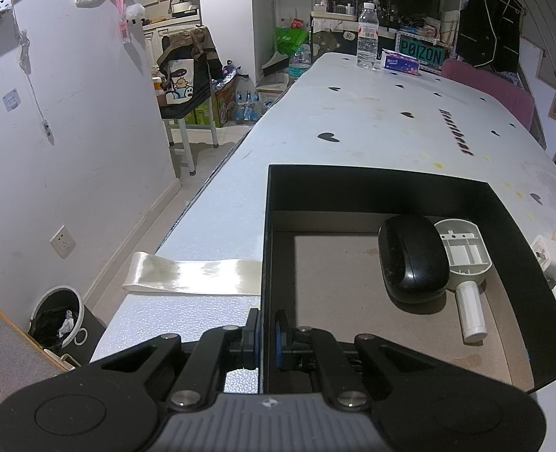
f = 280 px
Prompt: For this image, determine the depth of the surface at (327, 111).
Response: Roughly 46.0 centimeters.

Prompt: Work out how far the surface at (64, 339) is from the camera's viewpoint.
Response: Roughly 64.8 centimeters.

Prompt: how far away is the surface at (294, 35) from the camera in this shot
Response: Roughly 191.7 centimeters.

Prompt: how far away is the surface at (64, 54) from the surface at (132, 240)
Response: Roughly 86.7 centimeters.

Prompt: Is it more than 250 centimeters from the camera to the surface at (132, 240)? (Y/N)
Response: N.

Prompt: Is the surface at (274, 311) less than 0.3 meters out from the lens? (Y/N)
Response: Y.

